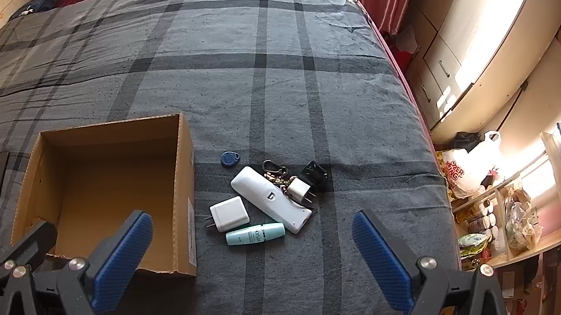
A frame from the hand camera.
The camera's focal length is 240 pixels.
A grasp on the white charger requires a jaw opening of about 2.0 in.
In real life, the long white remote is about 5.3 in long.
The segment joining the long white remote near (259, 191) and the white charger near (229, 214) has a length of 2.4 in.
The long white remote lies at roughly 14.9 in from the camera.
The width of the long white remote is 1.7 in.
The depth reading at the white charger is 13.9 in.
